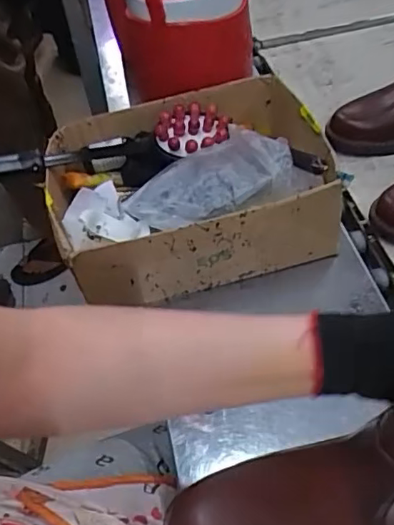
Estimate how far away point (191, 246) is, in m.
0.548
